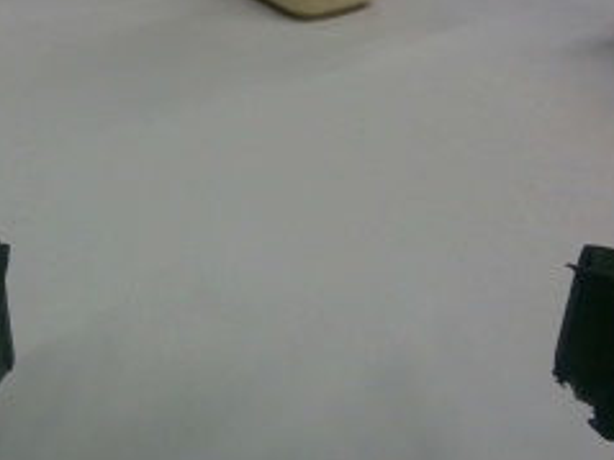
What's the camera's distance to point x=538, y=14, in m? about 0.41 meters
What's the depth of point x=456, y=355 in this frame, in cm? about 18 centimeters
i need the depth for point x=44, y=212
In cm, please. about 18 centimeters
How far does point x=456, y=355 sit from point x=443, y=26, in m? about 0.26 meters
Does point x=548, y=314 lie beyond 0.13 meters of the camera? yes
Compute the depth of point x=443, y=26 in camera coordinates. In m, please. about 0.37 meters
